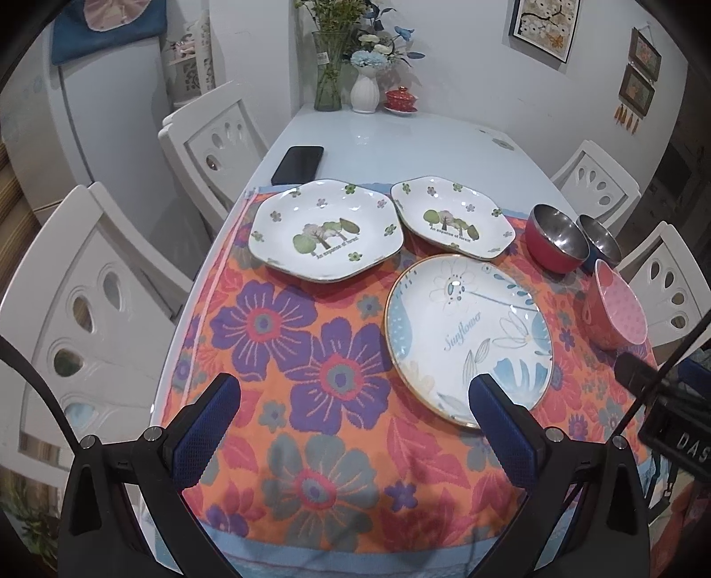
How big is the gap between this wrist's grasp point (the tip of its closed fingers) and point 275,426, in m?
0.133

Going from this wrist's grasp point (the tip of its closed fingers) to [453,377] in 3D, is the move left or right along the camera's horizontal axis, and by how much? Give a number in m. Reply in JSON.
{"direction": "right", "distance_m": 0.098}

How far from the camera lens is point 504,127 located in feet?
2.625

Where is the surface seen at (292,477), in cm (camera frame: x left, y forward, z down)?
(5.0, 18.8, 15.0)

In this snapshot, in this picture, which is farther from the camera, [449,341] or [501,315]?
[501,315]

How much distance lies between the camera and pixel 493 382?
3.71 inches

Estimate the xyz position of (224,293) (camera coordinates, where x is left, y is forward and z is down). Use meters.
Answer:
(0.146, 0.289, -0.004)

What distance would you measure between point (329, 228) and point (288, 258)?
0.073 m

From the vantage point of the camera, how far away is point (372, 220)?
362 millimetres

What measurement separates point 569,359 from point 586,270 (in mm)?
224

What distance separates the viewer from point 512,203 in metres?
0.473

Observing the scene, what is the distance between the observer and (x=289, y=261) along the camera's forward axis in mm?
317

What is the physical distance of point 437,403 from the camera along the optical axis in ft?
0.711

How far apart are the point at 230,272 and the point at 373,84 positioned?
752 mm

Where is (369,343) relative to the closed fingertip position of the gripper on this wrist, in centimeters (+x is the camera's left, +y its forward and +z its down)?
(-1.7, 13.9, 1.1)

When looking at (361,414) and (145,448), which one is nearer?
(145,448)

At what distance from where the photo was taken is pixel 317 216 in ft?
1.223

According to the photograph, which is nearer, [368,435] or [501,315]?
[368,435]

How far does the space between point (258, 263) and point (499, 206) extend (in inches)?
17.54

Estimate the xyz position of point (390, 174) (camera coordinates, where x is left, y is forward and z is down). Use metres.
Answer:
(-0.074, 0.486, -0.237)

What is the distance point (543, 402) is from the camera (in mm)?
234

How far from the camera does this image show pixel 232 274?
30.8cm

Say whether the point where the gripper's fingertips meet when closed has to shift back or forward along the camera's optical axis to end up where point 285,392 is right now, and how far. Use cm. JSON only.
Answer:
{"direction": "forward", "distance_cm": 10.4}

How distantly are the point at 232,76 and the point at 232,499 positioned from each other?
37.37 inches

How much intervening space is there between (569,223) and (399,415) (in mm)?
417

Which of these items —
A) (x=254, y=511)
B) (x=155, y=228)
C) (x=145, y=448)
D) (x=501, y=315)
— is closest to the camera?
(x=145, y=448)

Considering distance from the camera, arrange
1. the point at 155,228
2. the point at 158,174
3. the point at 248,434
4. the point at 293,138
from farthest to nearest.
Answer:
the point at 155,228 → the point at 158,174 → the point at 293,138 → the point at 248,434
